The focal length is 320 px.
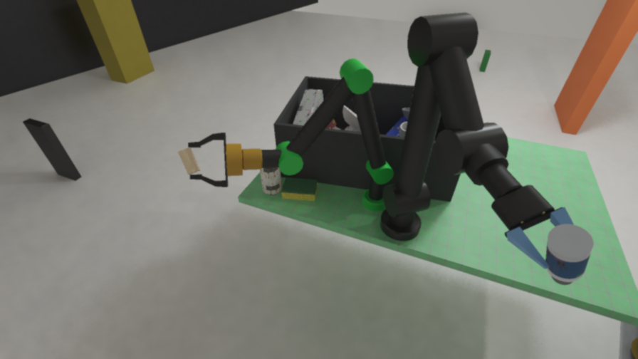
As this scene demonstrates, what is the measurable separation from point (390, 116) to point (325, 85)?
29.8cm

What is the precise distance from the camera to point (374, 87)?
1.290m

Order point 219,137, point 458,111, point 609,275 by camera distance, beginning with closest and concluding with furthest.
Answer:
point 458,111 → point 219,137 → point 609,275

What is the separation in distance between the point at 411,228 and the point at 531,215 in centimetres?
44.9

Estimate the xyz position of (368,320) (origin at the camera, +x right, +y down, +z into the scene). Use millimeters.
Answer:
(215, 612, 1405)

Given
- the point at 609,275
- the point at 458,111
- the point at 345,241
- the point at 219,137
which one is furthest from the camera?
the point at 345,241

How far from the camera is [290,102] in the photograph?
1.154 m

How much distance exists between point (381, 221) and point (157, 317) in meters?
1.112

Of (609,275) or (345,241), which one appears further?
(345,241)

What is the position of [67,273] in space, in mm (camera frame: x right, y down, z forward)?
(-1240, 465, 1591)

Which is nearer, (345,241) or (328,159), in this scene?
(328,159)

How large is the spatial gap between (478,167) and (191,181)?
1.913 metres

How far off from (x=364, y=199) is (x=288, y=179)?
274 mm

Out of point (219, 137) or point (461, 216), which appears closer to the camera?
point (219, 137)

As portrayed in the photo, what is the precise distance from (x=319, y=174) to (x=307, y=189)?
8.5 cm

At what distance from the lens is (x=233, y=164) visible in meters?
0.772

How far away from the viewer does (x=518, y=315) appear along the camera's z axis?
1420 millimetres

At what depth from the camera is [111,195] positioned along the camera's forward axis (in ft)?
6.649

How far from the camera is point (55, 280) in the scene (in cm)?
156.4

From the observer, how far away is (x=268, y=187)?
3.552ft

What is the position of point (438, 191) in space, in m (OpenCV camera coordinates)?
(0.392, 0.041, 1.062)

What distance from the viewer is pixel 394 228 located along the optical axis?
0.943 metres

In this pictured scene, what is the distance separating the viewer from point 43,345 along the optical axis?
4.359ft
